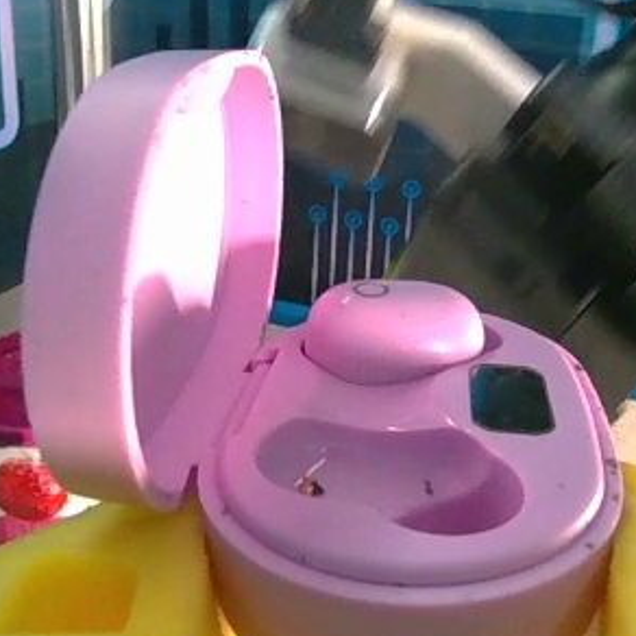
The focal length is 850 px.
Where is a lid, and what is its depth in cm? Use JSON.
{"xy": [192, 312], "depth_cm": 9.6}
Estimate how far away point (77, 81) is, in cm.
83.4
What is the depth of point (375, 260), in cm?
81.0
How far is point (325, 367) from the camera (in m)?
0.089
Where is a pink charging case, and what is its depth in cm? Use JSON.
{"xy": [401, 471], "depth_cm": 7.7}
